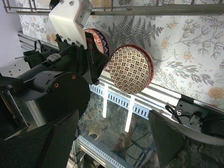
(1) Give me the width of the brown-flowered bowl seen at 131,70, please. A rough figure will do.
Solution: about 114 mm
